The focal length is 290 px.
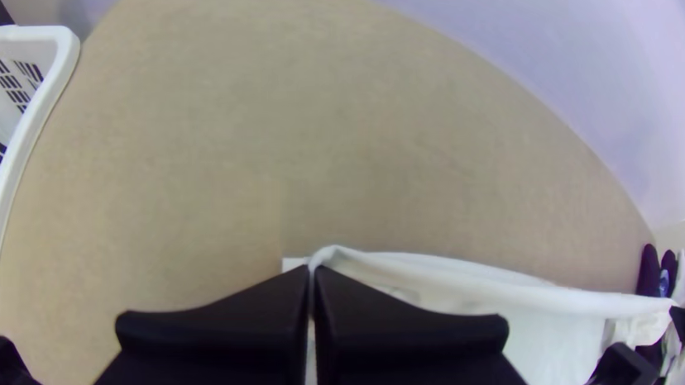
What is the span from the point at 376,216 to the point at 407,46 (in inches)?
5.95

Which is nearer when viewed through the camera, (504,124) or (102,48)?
(102,48)

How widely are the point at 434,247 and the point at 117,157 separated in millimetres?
202

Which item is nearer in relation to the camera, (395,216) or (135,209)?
(135,209)

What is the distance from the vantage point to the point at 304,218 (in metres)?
0.153

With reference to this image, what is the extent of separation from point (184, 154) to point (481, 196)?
0.660 ft

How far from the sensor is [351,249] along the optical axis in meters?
0.156

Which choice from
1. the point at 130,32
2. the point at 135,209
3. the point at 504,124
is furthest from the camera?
the point at 504,124

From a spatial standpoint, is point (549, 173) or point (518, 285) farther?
point (549, 173)

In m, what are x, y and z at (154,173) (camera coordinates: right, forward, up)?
(-0.104, 0.134, 0.012)

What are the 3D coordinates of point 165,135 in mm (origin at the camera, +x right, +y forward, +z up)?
(-102, 141, 34)

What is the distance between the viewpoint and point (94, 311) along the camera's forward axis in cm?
10.2

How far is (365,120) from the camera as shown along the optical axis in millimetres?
182

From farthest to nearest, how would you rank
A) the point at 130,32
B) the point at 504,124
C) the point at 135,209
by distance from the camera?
the point at 504,124 > the point at 130,32 > the point at 135,209

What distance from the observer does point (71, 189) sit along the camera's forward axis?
0.373 ft

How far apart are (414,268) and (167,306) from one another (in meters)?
0.140

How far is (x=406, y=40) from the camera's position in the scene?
21.9 cm

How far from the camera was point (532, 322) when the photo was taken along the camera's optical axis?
0.588 ft

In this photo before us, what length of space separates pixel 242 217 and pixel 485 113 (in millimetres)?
212

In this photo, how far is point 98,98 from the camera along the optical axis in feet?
0.432

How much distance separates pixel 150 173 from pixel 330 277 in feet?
0.396

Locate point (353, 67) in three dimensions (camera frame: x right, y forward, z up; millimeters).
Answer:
(10, 192, 90)

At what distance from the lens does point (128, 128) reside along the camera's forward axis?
13.5cm
